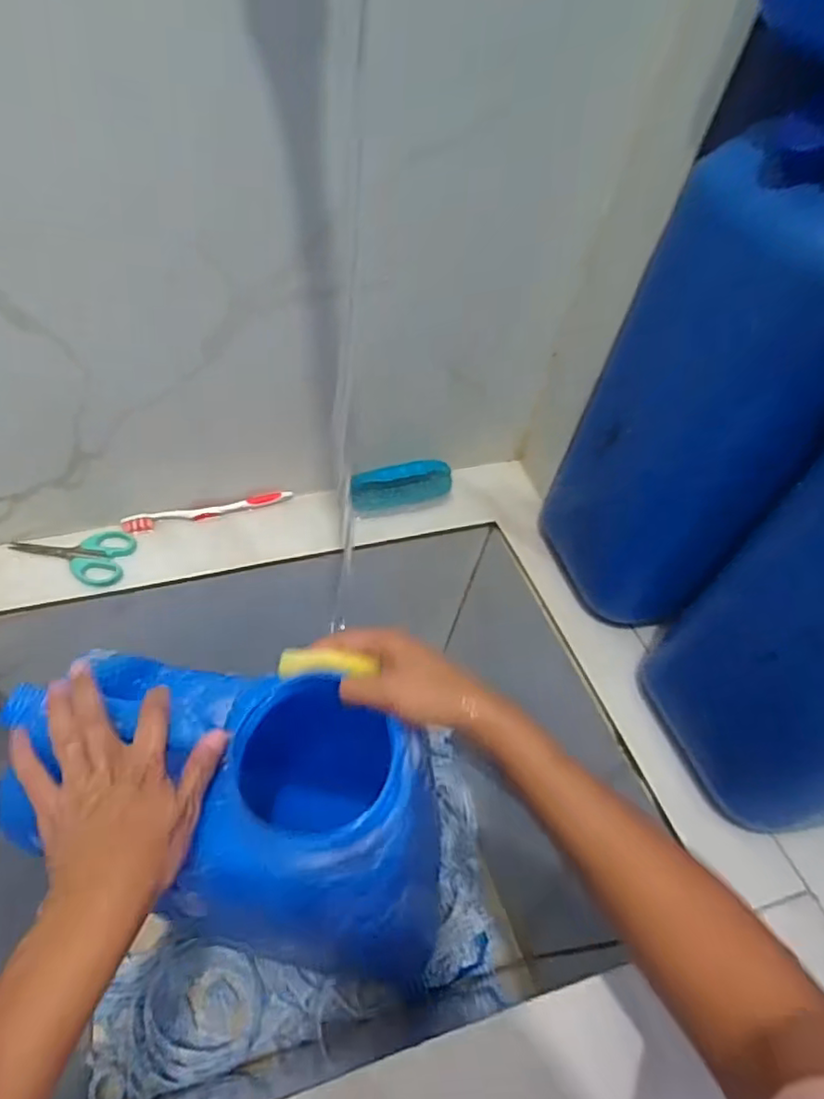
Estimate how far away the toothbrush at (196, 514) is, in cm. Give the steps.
Edges: (120, 527), (293, 494)
Actual span across the line of sight ≈ 18.7 cm
Apparent span = sqrt((293 - 120)^2 + (527 - 494)^2) = 176 px
Focal length ≈ 620 px
Depth = focal length * actual span / apparent span = 620 * 18.7 / 176 = 65.9 cm
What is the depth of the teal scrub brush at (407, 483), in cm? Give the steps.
Edges: (349, 497), (452, 475)
Actual span across the line of sight ≈ 11.3 cm
Apparent span = sqrt((452 - 349)^2 + (497 - 475)^2) = 105 px
Depth = focal length * actual span / apparent span = 620 * 11.3 / 105 = 66.7 cm
